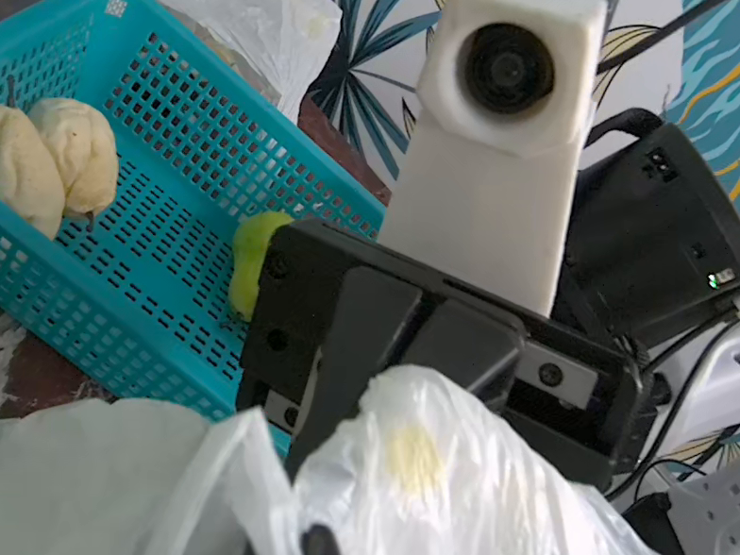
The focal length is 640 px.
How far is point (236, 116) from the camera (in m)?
0.530
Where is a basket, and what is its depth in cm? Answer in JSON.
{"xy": [117, 260], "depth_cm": 47.3}
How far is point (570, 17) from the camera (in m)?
0.131
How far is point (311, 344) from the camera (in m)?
0.181
